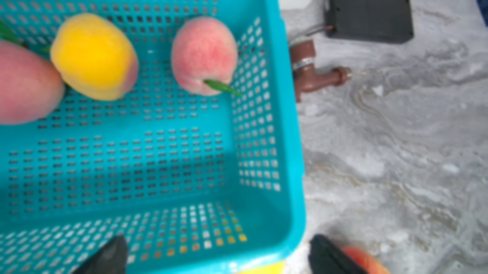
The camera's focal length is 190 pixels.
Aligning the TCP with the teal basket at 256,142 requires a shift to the right.
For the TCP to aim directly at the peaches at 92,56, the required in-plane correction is 11.5 cm left and 7.2 cm up.
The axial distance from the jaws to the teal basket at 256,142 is 12.7 cm.
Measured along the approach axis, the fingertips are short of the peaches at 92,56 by 12.4 cm.
